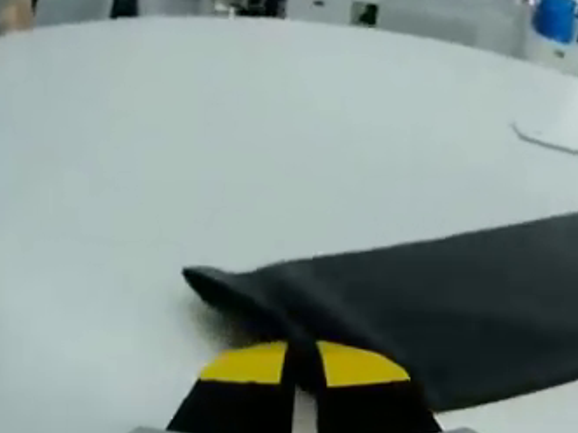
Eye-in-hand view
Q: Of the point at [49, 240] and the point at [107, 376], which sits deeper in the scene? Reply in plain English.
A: the point at [49, 240]
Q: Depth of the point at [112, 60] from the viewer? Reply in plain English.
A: 54.3 cm or so.
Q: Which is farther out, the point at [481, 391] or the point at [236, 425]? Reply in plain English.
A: Farther: the point at [481, 391]
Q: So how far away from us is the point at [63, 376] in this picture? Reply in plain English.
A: Around 13.3 cm.
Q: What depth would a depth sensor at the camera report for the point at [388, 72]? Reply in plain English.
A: About 52.0 cm from the camera.
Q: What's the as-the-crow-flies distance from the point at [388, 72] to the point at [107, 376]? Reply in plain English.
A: About 53.2 cm apart.
